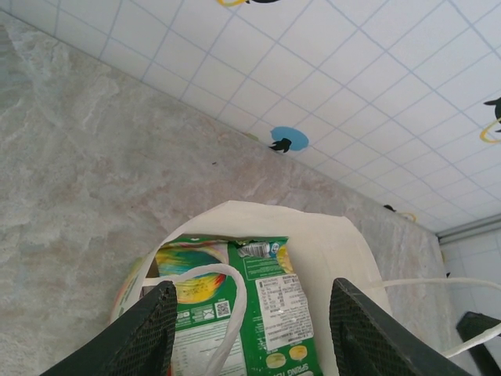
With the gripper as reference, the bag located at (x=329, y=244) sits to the right.
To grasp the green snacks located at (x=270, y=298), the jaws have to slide right.
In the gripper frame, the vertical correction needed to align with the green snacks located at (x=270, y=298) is fourteen centimetres down.
